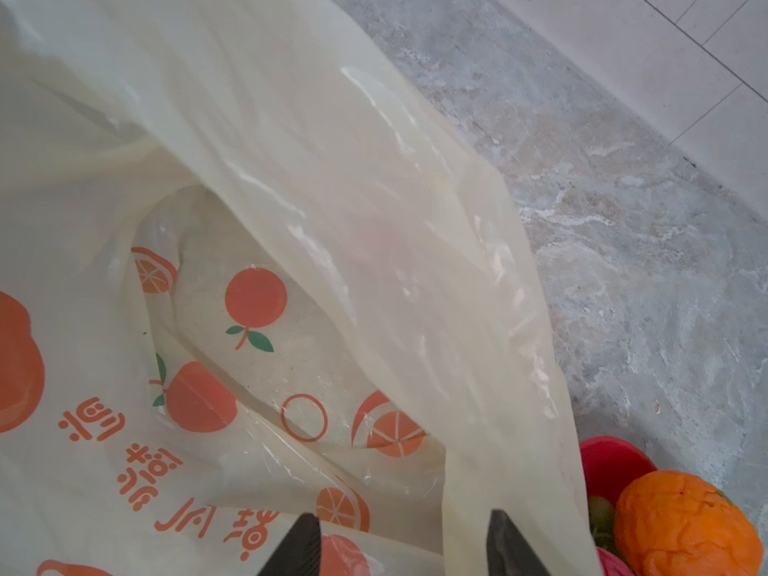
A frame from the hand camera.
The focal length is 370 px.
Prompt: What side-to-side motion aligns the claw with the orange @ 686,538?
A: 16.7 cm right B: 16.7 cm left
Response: A: 16.7 cm right

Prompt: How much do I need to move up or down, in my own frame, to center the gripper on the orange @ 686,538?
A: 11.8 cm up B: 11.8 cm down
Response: B: 11.8 cm down

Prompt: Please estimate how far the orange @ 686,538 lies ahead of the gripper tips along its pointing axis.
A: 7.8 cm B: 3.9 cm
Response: A: 7.8 cm

